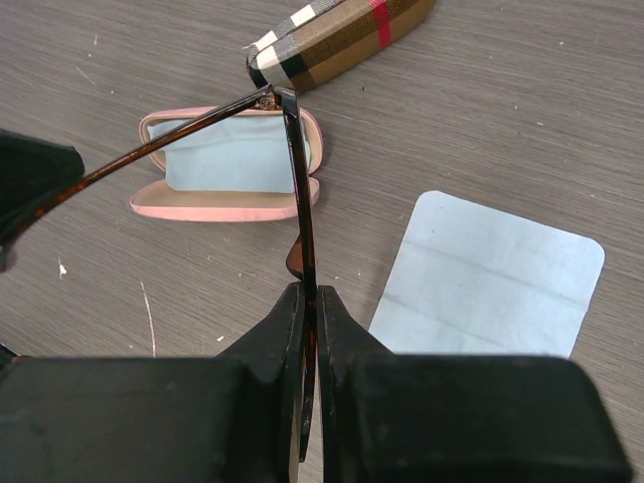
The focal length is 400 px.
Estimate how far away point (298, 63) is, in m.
0.298
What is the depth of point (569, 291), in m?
0.277
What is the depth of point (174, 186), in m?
0.357
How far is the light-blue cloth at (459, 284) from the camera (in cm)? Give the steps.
Physical size: about 13.5 cm
Edge pixels: (394, 264), (581, 323)
Size in pixels = sqrt((581 - 394)^2 + (323 - 264)^2) = 196 px
Depth = focal length * physical size / size in pixels = 400 * 13.5 / 196 = 27.6 cm
